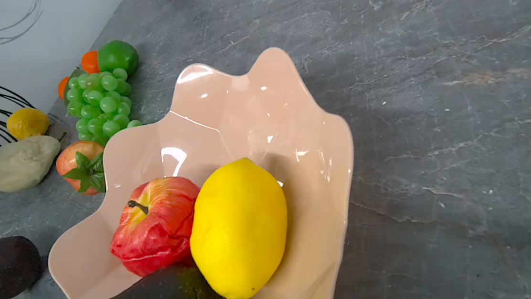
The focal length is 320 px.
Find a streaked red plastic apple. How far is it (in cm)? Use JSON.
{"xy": [150, 243], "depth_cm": 20.6}
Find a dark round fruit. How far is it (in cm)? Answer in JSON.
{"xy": [4, 269], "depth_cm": 33.9}
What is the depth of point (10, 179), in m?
0.437
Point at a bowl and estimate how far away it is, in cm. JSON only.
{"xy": [253, 116], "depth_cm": 27.0}
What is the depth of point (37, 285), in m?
0.367
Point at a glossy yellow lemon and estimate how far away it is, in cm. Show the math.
Position in the image: (240, 207)
Opposite edges: (193, 222), (285, 236)
Span in the image = √((285 - 193)² + (236 - 222)²) = 93 px
Physical span ≈ 5.8 cm
Distance from the camera = focal length · physical span / span in the image = 320 · 5.8 / 93 = 20.0 cm
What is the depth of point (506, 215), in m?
0.183
